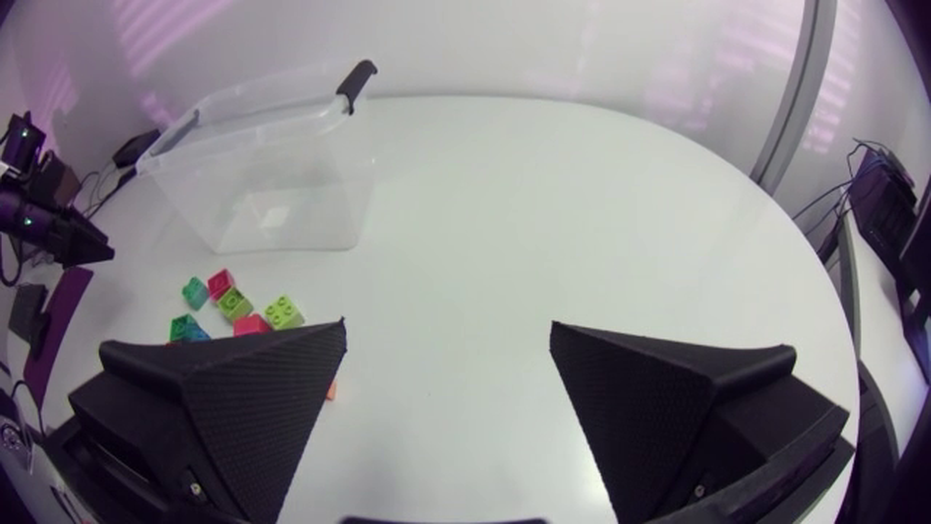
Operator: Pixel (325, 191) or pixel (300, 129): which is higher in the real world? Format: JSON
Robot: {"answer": "pixel (300, 129)"}
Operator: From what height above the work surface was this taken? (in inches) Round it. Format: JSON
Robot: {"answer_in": 11}
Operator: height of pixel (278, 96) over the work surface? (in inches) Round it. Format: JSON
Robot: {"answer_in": 6}
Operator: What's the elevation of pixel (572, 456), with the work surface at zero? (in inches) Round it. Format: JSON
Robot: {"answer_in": 0}
